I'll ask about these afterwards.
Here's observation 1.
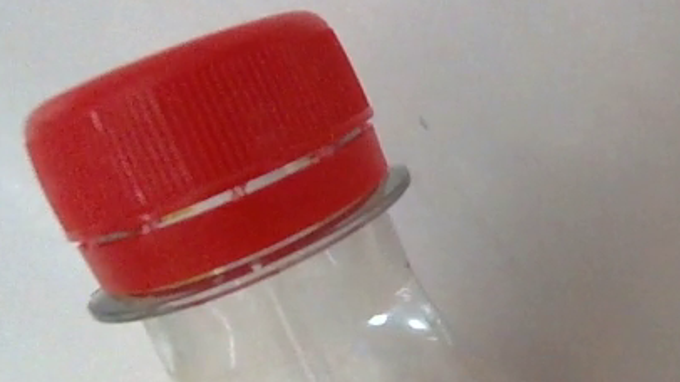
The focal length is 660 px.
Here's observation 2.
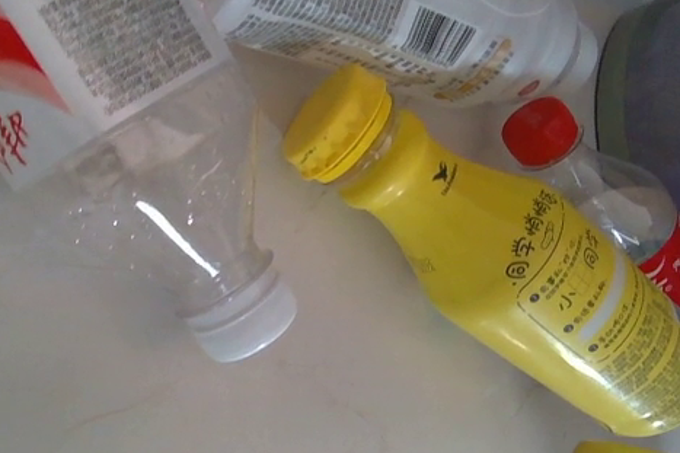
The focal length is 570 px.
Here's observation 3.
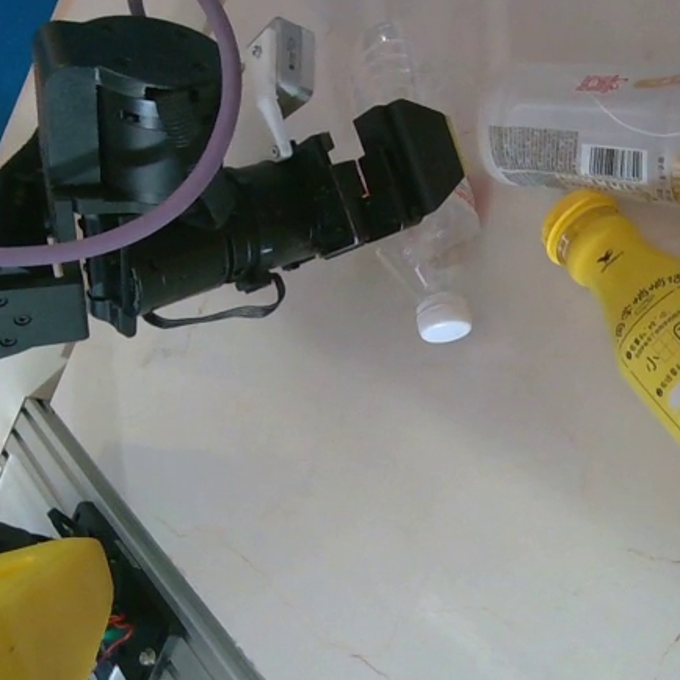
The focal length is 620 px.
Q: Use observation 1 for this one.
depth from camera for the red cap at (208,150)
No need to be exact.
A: Close to 6 cm.
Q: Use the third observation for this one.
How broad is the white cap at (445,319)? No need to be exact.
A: 3 cm, roughly.
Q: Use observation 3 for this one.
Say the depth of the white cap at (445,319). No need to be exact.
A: It's roughly 36 cm from the lens.
